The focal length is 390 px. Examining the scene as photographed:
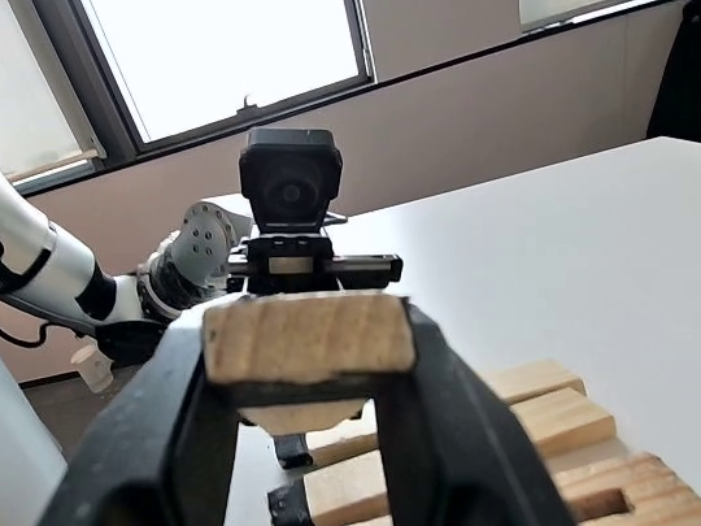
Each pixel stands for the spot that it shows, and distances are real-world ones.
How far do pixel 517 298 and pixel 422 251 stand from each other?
181 mm

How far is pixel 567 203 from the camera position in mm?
615

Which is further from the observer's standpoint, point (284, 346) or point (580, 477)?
point (580, 477)

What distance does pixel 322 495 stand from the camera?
10.14 inches

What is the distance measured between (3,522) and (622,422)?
0.36 m

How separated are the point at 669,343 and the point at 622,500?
17.4cm

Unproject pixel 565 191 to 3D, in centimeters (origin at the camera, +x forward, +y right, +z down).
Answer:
(65.0, 33.4, -11.1)

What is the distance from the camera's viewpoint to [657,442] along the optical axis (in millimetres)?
264

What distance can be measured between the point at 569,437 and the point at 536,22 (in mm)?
1454

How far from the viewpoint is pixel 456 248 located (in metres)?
0.57

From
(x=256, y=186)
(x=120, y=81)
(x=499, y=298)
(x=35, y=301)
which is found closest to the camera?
(x=256, y=186)

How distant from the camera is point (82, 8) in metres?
1.25

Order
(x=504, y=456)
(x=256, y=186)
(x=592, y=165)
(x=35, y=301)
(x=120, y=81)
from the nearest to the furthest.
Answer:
(x=504, y=456)
(x=256, y=186)
(x=35, y=301)
(x=592, y=165)
(x=120, y=81)

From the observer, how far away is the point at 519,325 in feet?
1.30

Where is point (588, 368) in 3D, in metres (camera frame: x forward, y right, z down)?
(0.332, 0.192, 0.086)

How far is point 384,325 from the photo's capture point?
0.07 metres

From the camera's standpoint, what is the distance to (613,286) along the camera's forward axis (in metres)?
0.42

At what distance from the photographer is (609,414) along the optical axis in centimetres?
26.6

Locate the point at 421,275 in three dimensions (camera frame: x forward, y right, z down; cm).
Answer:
(53.2, 9.3, 1.8)

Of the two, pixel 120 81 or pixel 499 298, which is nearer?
pixel 499 298

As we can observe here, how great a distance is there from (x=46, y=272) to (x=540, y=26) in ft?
4.95

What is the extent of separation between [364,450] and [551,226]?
419 mm

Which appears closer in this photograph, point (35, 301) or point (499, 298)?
point (35, 301)
